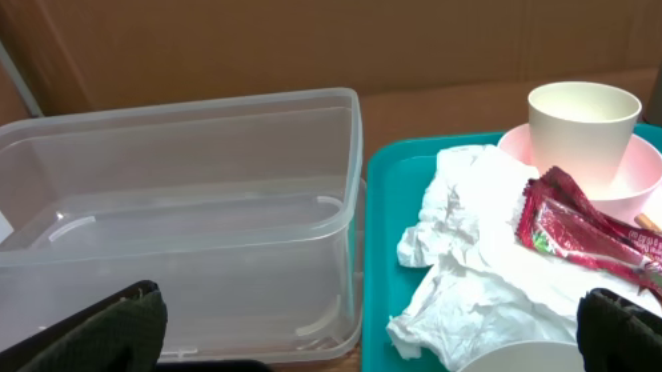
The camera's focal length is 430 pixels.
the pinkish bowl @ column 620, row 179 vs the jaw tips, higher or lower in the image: higher
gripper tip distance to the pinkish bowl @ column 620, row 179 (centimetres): 29.4
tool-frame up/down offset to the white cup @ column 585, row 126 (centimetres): 4.2 down
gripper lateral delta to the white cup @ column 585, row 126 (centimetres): 14.4 to the right
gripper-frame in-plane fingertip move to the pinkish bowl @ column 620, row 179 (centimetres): 18.5 to the right, 8.8 down
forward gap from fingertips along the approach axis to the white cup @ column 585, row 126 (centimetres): 20.2
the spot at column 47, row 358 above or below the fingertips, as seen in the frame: below
